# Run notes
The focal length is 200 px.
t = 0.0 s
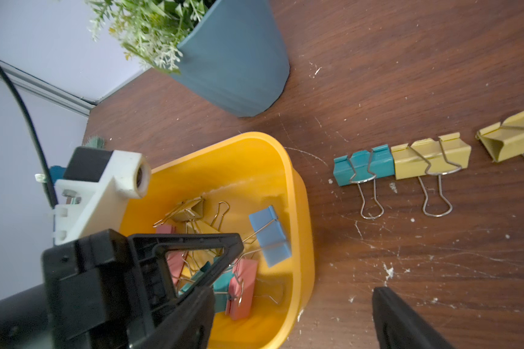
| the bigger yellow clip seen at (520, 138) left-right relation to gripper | right |
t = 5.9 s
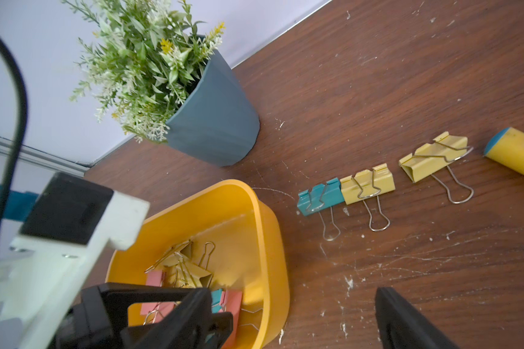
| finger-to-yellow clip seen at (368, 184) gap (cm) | 15 |
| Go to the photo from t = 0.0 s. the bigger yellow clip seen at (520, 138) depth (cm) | 14 |
